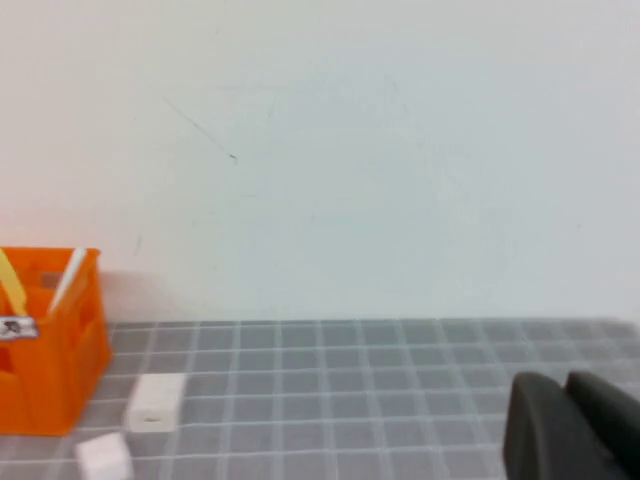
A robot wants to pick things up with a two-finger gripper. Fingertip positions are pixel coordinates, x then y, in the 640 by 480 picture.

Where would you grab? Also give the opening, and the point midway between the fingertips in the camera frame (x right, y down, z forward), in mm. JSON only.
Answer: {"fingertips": [[125, 407], [195, 408]], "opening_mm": 65, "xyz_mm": [-147, 145, 570]}

